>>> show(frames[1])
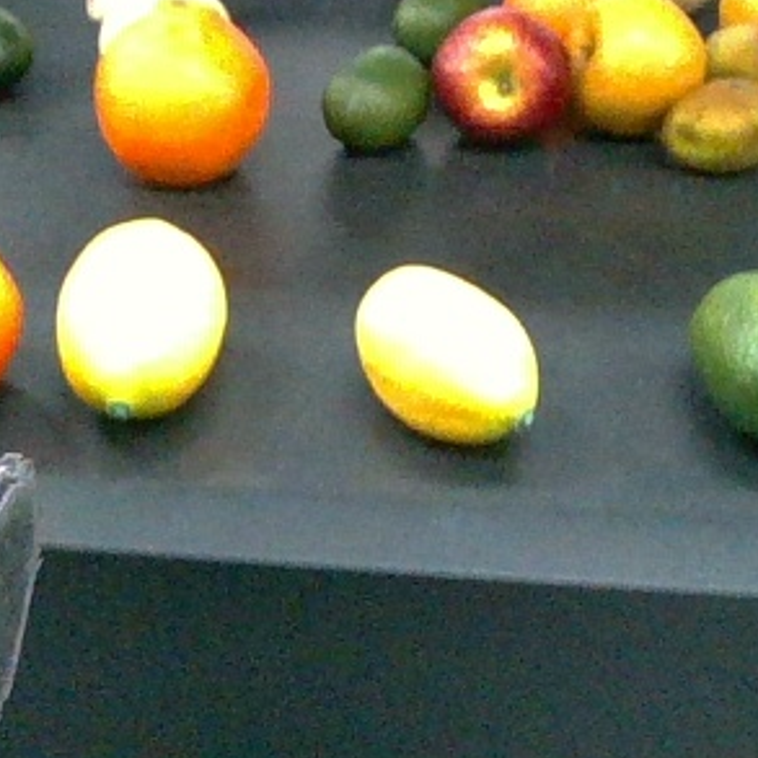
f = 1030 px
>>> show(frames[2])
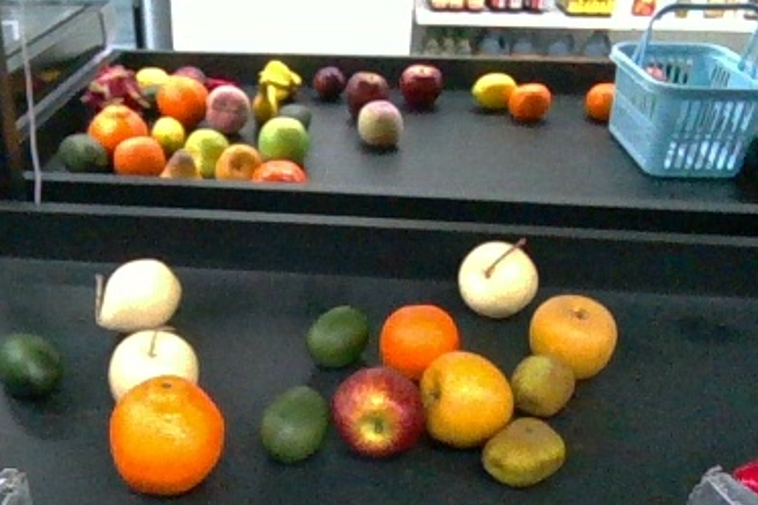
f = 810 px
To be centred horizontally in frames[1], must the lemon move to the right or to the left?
Right.
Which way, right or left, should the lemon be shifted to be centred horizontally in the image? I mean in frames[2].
Left.
